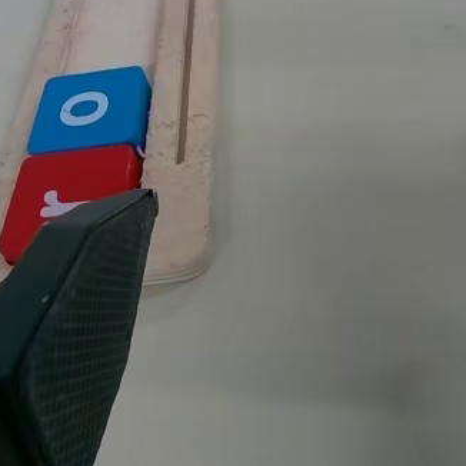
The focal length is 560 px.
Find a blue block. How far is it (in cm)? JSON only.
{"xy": [93, 109], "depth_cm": 17.0}
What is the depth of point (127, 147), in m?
0.159
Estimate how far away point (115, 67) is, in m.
0.197
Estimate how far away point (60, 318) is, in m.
0.064
